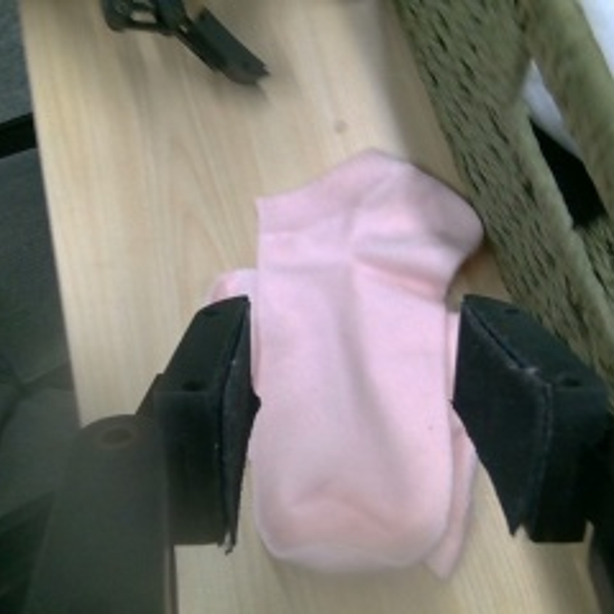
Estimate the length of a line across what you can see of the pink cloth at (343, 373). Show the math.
True size ≈ 16.9 cm
Edge pixels: (340, 569), (348, 162)
Size in pixels = √((348 − 340)² + (569 − 162)²) = 407 px
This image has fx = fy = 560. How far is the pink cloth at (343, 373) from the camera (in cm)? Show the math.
Depth = focal length × true size ÷ size in pixels = 560 × 16.9 ÷ 407 = 23.3 cm
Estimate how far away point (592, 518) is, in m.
0.075
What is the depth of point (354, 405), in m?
0.227
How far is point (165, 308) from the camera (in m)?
0.253
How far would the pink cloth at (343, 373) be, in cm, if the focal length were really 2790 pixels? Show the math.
Depth = focal length × true size ÷ size in pixels = 2790 × 16.9 ÷ 407 = 115.9 cm
